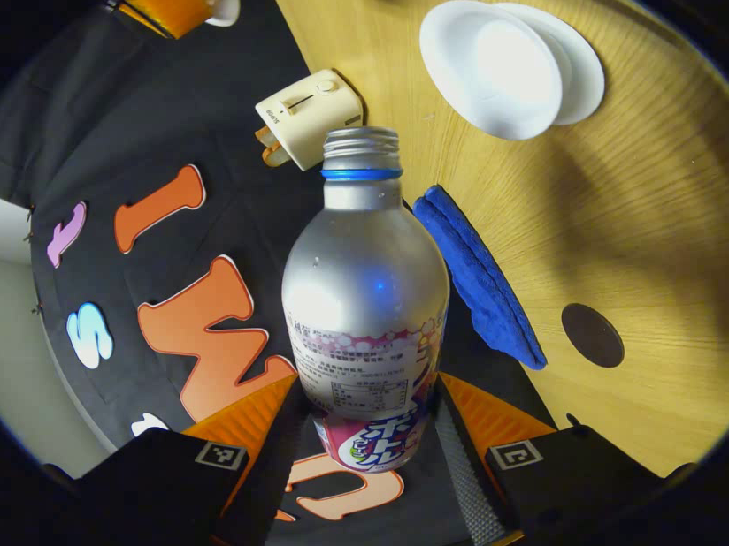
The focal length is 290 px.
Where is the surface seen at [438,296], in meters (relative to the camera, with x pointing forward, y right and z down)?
(0.095, 0.025, 0.009)

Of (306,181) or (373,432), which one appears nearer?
(373,432)

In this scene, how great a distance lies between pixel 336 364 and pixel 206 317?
537 mm

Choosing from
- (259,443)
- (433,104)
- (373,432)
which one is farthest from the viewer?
(433,104)

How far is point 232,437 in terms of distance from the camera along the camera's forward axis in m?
0.081

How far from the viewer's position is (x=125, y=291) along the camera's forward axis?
0.493m

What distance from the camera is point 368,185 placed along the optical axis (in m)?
0.088

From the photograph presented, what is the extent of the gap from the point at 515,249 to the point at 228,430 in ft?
1.075

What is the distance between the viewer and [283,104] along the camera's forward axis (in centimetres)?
33.7

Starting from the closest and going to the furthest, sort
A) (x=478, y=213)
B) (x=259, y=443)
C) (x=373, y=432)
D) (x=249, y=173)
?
(x=259, y=443) → (x=373, y=432) → (x=478, y=213) → (x=249, y=173)

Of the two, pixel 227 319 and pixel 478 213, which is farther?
pixel 227 319

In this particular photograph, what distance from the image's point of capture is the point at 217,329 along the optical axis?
1.713ft

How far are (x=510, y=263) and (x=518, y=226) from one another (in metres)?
0.079

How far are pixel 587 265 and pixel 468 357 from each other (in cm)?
39.2

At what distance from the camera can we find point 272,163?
0.477 m

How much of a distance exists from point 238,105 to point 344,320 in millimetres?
614

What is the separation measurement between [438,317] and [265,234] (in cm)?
49.6

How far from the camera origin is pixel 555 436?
0.064m

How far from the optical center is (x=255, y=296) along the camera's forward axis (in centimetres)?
53.6

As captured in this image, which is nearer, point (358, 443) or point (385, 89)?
point (358, 443)

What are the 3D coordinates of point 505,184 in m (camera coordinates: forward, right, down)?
(0.237, 0.136, -0.096)

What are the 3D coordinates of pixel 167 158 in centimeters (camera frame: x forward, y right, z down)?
(44.9, -42.1, -27.2)

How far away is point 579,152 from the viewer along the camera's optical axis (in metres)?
0.126
